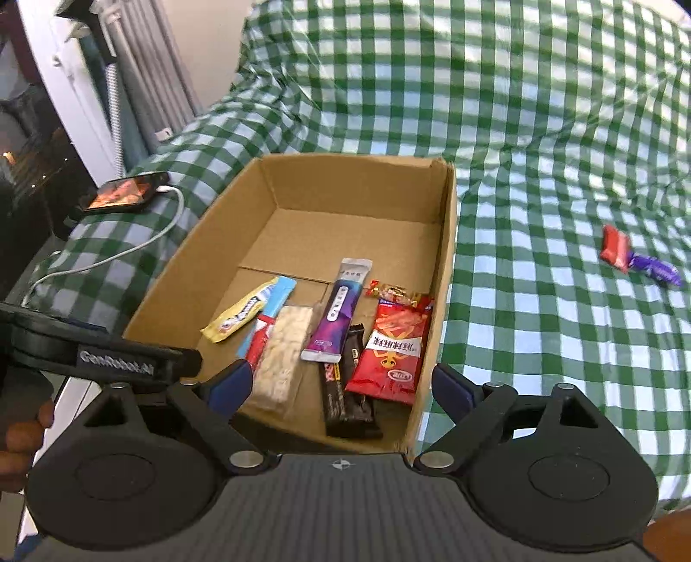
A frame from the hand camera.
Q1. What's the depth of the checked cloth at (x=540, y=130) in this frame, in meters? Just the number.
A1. 0.500

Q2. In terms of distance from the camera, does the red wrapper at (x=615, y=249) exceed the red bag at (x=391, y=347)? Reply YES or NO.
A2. YES.

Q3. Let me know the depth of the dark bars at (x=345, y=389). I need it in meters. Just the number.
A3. 0.285

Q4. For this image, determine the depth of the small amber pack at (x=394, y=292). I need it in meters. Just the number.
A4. 0.359

